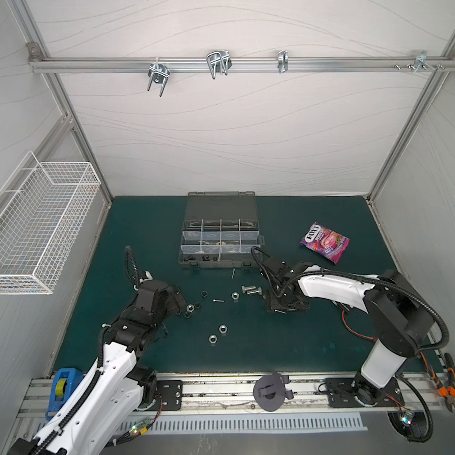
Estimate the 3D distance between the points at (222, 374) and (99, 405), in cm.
40.1
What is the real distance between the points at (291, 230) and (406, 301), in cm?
58.9
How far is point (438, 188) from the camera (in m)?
0.894
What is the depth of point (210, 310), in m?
0.913
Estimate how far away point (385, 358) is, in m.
0.565
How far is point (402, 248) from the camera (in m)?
1.101
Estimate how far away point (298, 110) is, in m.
0.964
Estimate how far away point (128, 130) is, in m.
1.019
